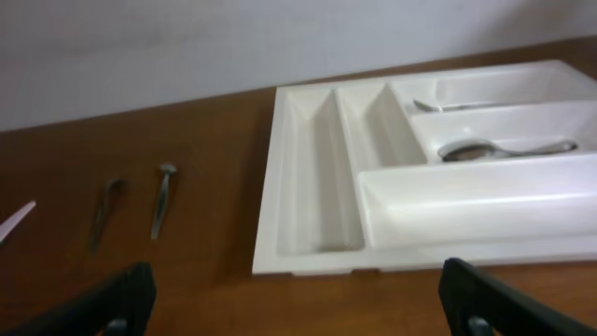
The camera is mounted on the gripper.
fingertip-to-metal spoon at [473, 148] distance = 37.0 cm
